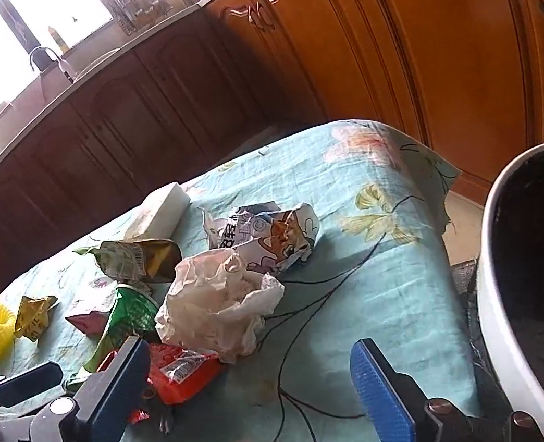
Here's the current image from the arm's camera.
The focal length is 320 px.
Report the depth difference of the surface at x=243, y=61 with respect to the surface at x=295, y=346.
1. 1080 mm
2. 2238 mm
1
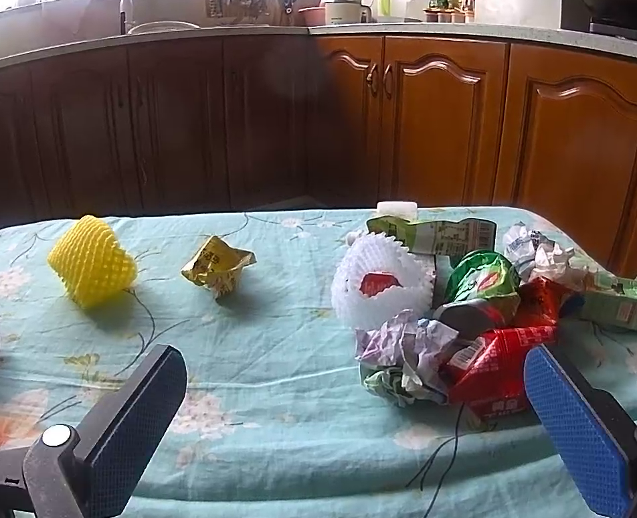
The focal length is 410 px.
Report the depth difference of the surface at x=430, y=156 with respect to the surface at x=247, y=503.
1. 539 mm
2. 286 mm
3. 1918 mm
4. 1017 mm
4
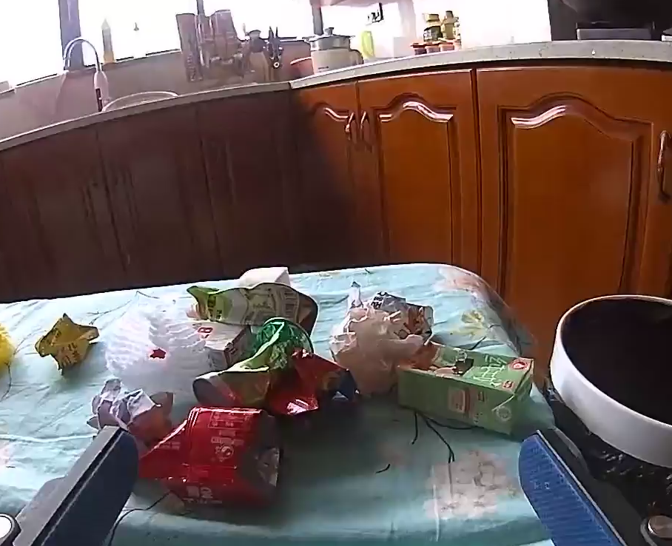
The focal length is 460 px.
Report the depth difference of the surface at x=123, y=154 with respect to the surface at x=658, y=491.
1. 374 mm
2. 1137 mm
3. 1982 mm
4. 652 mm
2
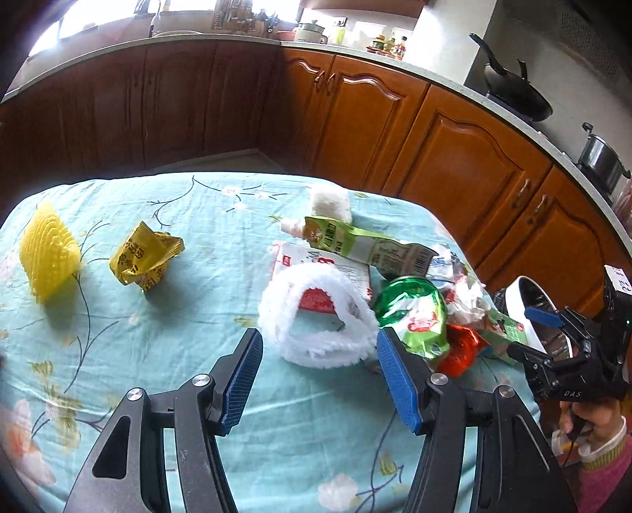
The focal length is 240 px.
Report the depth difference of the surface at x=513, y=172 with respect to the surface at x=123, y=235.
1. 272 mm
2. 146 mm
1
